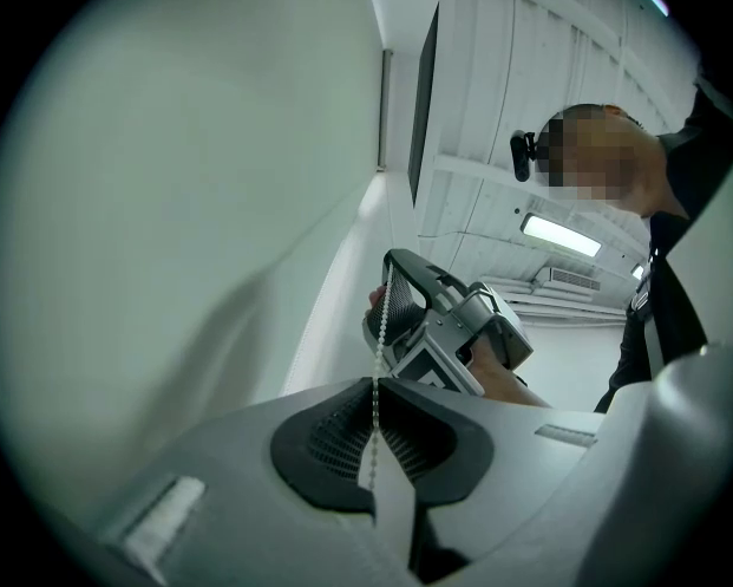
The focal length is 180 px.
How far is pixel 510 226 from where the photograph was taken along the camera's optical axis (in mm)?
1403

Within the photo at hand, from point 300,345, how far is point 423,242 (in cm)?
172.6

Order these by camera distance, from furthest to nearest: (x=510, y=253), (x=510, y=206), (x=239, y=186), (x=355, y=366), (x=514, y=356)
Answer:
(x=510, y=253), (x=510, y=206), (x=355, y=366), (x=514, y=356), (x=239, y=186)

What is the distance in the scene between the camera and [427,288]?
0.18 metres

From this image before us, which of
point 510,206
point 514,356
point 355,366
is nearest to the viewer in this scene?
point 514,356

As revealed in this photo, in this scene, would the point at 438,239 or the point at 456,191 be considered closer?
the point at 456,191

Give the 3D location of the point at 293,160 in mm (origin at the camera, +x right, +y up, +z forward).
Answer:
(-102, 185, 205)

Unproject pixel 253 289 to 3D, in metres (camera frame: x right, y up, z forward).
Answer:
(-0.127, 0.004, 0.181)

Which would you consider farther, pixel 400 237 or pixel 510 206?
pixel 510 206

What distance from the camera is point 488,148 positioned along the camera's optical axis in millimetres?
981

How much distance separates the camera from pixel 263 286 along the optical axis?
20.0cm

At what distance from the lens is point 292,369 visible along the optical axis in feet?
0.87

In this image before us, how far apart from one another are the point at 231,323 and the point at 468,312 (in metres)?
0.22

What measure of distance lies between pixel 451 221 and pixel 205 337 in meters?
1.83

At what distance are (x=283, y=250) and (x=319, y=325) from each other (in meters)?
0.15

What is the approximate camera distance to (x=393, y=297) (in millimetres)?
203

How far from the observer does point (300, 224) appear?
0.874ft

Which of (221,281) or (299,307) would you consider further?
(299,307)

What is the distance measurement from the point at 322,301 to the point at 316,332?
2.75 inches

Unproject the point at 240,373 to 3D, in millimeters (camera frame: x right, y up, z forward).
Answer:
(-140, -89, 164)

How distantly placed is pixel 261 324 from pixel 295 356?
0.347 ft

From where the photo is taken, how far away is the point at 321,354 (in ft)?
0.92

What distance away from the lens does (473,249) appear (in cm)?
169.0
